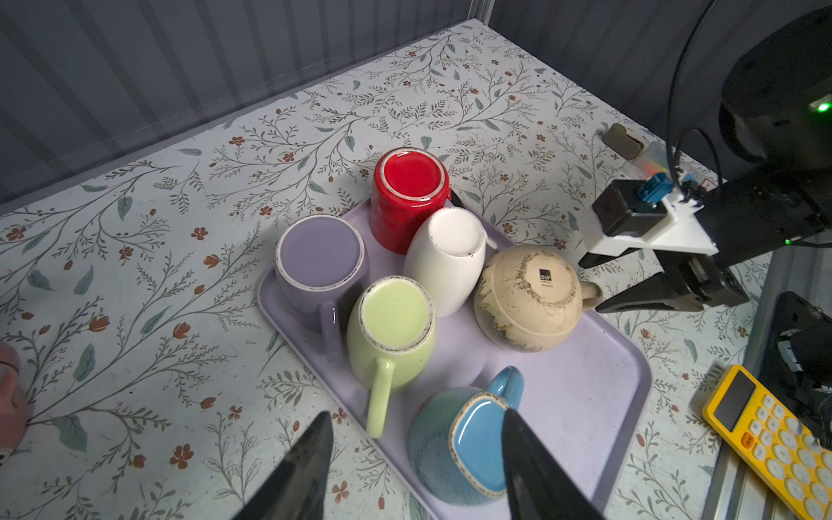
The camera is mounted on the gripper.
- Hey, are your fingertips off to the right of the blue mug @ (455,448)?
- no
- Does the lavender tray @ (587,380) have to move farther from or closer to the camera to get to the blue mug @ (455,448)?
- closer
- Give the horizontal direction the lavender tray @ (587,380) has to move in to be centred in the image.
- left
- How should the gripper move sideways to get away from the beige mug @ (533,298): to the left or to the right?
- left
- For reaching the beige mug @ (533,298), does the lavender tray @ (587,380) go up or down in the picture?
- up
